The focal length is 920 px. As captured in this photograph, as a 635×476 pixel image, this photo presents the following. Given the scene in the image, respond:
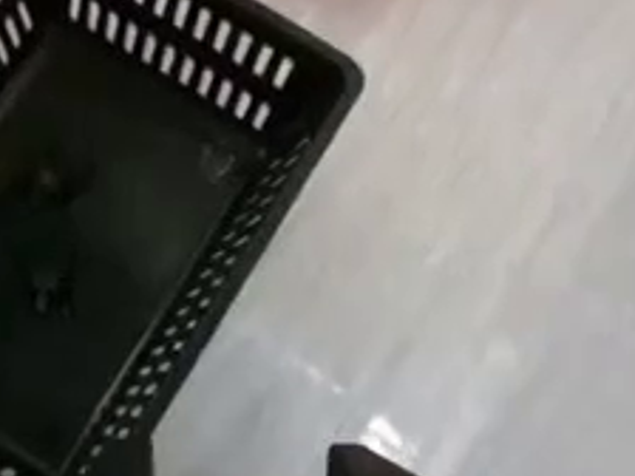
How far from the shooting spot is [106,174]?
29.0 cm

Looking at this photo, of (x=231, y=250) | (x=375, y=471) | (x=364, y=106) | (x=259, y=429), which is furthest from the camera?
(x=364, y=106)

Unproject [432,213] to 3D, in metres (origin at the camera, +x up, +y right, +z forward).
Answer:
(0.007, 0.036, 0.317)

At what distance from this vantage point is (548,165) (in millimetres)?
330

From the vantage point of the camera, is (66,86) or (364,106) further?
(364,106)

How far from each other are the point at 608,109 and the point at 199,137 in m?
0.142

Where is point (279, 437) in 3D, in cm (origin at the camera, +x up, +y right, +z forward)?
(-6.3, -1.3, 28.6)

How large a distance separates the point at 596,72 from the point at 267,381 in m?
0.159

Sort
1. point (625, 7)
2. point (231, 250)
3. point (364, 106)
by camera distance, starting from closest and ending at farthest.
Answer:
1. point (231, 250)
2. point (364, 106)
3. point (625, 7)

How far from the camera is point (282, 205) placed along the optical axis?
0.810 ft

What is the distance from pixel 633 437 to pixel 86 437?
0.175 metres

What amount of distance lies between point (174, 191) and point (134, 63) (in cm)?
4.4

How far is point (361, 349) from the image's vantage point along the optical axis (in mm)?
299

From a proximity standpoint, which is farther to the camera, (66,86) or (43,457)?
(66,86)

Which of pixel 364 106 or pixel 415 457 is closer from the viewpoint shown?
pixel 415 457

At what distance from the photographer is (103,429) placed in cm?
26.2

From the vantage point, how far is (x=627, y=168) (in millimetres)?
336

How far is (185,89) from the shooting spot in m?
0.299

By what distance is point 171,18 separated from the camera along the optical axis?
27.6 centimetres

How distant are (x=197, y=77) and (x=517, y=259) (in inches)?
4.76

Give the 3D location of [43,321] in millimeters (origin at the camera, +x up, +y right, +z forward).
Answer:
(-26, -85, 274)

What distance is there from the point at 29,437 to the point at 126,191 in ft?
0.274

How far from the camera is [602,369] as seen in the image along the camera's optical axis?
1.034 feet
